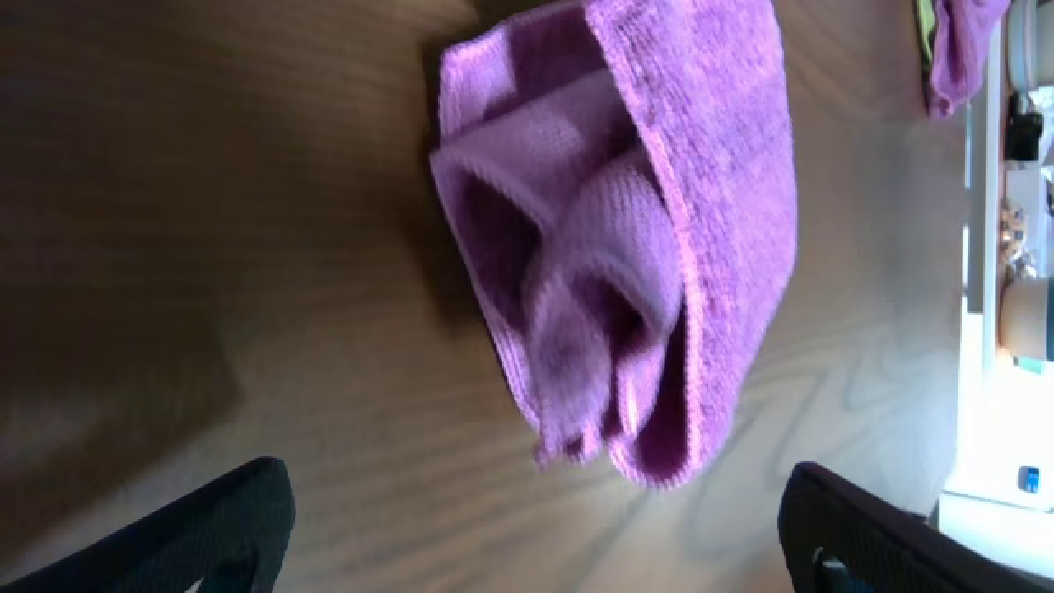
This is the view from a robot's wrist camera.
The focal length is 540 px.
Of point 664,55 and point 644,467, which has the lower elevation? Point 644,467 is lower.
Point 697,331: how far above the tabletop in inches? It's 2.2 inches up.
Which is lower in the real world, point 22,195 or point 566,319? It's point 22,195.
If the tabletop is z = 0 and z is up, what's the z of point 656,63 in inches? It's 2.4 inches up.
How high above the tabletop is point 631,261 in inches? It's 2.4 inches up.
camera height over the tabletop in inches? It's 4.8 inches up.
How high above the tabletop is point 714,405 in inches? Its height is 2.1 inches.
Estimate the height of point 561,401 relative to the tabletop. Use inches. Its height is 1.7 inches.
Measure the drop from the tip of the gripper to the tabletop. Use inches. The tips are 2.1 inches up.
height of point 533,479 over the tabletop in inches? It's 0.0 inches up.
